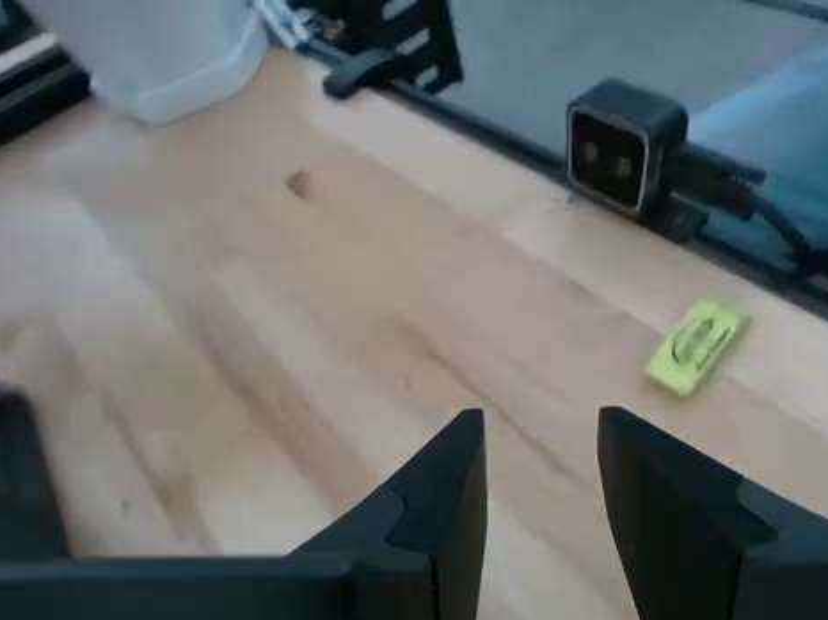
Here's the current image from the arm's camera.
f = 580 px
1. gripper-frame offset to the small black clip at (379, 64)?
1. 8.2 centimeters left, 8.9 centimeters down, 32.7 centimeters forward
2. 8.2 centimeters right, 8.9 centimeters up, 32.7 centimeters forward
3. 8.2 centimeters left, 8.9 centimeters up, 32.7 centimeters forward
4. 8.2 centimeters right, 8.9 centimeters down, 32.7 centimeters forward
3. 8.2 centimeters left, 8.9 centimeters up, 32.7 centimeters forward
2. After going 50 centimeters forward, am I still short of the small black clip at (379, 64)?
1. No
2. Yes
1. No
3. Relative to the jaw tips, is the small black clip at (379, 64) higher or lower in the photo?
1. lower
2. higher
2. higher
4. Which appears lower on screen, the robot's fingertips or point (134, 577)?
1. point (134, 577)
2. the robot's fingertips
1. point (134, 577)
